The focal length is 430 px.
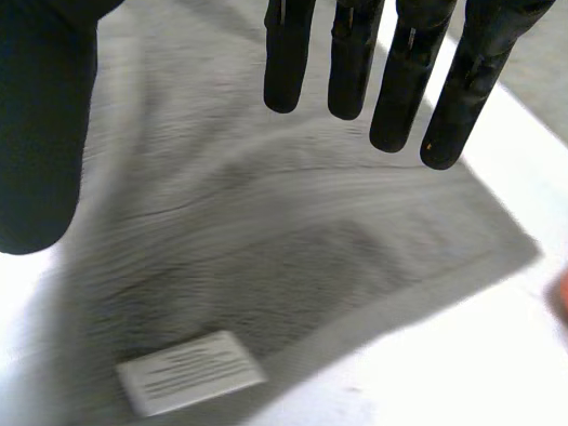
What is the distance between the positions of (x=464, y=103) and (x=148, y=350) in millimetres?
145

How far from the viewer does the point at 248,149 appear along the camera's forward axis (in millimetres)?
271

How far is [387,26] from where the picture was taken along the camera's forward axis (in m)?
0.534

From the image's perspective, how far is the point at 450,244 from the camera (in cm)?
31.1

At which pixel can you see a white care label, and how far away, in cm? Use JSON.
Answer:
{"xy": [192, 372], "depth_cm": 17.3}

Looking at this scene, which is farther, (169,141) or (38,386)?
(169,141)

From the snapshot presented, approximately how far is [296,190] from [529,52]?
0.519 meters

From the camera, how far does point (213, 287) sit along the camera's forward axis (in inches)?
7.90

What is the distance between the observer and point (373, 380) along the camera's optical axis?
21.1cm

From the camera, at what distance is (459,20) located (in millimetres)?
643

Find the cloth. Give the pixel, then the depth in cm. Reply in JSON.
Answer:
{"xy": [294, 248], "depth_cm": 23.9}

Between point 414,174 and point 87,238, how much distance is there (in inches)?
10.01

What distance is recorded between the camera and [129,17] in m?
0.294

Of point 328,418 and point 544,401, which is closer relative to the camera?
point 328,418

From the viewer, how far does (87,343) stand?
0.530ft

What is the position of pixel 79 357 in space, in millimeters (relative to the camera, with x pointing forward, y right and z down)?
(157, -77, 54)

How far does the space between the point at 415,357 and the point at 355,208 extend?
10.1 centimetres

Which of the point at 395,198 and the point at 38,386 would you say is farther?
the point at 395,198

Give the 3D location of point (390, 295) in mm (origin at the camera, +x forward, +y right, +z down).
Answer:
(251, 63, 49)
